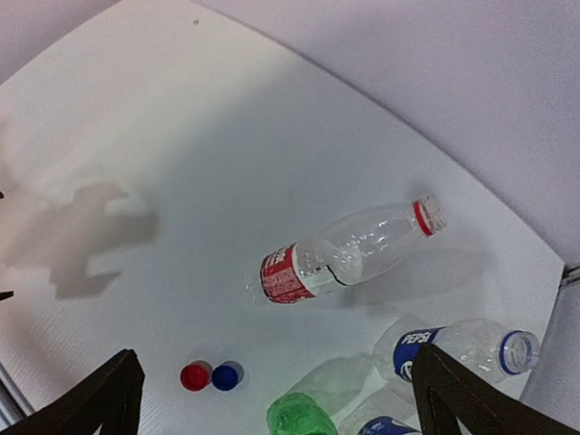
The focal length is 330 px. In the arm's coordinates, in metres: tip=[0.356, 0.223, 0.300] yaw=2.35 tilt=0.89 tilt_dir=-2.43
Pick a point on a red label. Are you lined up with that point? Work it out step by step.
Red label: pixel (282, 285)
Spot straight below the gripper: (258, 359)
Offset right in the picture ≈ 0.022 m
Offset up in the picture ≈ 0.072 m
Picture right, in the arm's axes = (cos(yaw), sin(yaw)) = (cos(2.35), sin(2.35)) = (-0.703, 0.711)
Picture up, in the arm's axes = (-sin(yaw), cos(yaw)) = (-0.711, -0.703)
Move = offset right × picture right + offset up × picture up = 0.022 × (-0.703, 0.711) + 0.072 × (-0.711, -0.703) = (-0.067, -0.035) m
Target = tip + move = (0.356, 0.223) + (-0.067, -0.035) = (0.289, 0.188) m
Length of the move = √((-0.067)² + (-0.035)²) = 0.076 m
Lined up (within 0.02 m)? 0.076 ≥ 0.02, so no
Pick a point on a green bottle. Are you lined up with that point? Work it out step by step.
Green bottle: pixel (294, 415)
Spot straight below the gripper: (258, 359)
Offset right in the picture ≈ 0.039 m
Offset up in the picture ≈ -0.067 m
Picture right, in the arm's axes = (cos(yaw), sin(yaw)) = (cos(2.35), sin(2.35)) = (-0.703, 0.711)
Picture up, in the arm's axes = (-sin(yaw), cos(yaw)) = (-0.711, -0.703)
Move = offset right × picture right + offset up × picture up = 0.039 × (-0.703, 0.711) + (-0.067) × (-0.711, -0.703) = (0.020, 0.075) m
Target = tip + move = (0.356, 0.223) + (0.020, 0.075) = (0.376, 0.298) m
Length of the move = √(0.020² + 0.075²) = 0.078 m
Lined up (within 0.02 m)? 0.078 ≥ 0.02, so no
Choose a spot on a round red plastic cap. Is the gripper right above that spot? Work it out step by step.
Round red plastic cap: pixel (193, 374)
Spot straight below the gripper: (258, 359)
Offset right in the picture ≈ -0.074 m
Offset up in the picture ≈ -0.020 m
Picture right, in the arm's axes = (cos(yaw), sin(yaw)) = (cos(2.35), sin(2.35)) = (-0.703, 0.711)
Picture up, in the arm's axes = (-sin(yaw), cos(yaw)) = (-0.711, -0.703)
Move = offset right × picture right + offset up × picture up = -0.074 × (-0.703, 0.711) + (-0.020) × (-0.711, -0.703) = (0.066, -0.039) m
Target = tip + move = (0.356, 0.223) + (0.066, -0.039) = (0.422, 0.184) m
Length of the move = √(0.066² + (-0.039)²) = 0.077 m
Lined up (within 0.02 m)? 0.077 ≥ 0.02, so no
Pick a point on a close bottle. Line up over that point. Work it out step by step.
Close bottle: pixel (309, 267)
Spot straight below the gripper: (258, 359)
Offset right in the picture ≈ 0.043 m
Offset up in the picture ≈ 0.082 m
Picture right, in the arm's axes = (cos(yaw), sin(yaw)) = (cos(2.35), sin(2.35)) = (-0.703, 0.711)
Picture up, in the arm's axes = (-sin(yaw), cos(yaw)) = (-0.711, -0.703)
Move = offset right × picture right + offset up × picture up = 0.043 × (-0.703, 0.711) + 0.082 × (-0.711, -0.703) = (-0.089, -0.027) m
Target = tip + move = (0.356, 0.223) + (-0.089, -0.027) = (0.267, 0.196) m
Length of the move = √((-0.089)² + (-0.027)²) = 0.093 m
Lined up before the move (within 0.02 m)? 0.093 ≥ 0.02, so no
